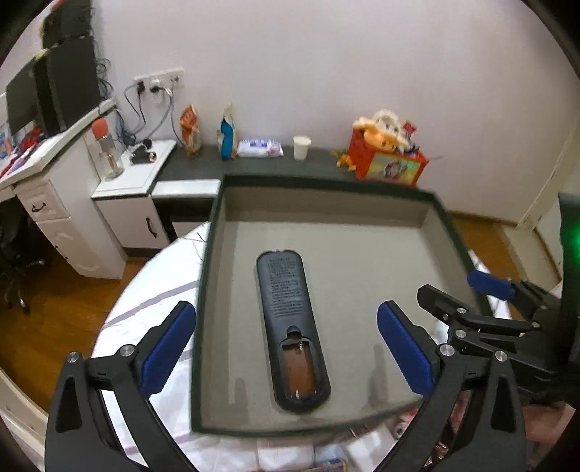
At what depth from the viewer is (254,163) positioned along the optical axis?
888 mm

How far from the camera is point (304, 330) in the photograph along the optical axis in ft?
0.570

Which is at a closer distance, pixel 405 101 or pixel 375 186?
pixel 375 186

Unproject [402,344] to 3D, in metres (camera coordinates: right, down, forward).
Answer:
(0.051, 0.046, 0.079)

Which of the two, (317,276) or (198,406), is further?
(317,276)

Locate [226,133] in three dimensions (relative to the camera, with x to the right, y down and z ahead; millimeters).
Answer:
(-228, -412, 790)

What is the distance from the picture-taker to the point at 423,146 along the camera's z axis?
1.020 metres

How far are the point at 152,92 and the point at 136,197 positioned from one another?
0.473 m

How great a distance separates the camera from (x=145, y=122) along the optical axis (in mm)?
803

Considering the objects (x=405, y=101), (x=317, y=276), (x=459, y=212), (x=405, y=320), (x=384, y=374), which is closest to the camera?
(x=405, y=320)

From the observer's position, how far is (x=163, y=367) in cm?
7.0

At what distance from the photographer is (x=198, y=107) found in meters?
0.816

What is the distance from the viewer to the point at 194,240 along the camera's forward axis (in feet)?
0.791

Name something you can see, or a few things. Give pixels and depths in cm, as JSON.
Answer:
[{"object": "matt black plastic remote", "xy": [290, 319], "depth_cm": 18.0}]

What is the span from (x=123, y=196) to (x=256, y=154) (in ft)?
1.898

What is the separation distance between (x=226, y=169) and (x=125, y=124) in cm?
61.6

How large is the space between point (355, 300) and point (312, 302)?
4.6cm

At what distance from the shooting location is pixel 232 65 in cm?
69.1
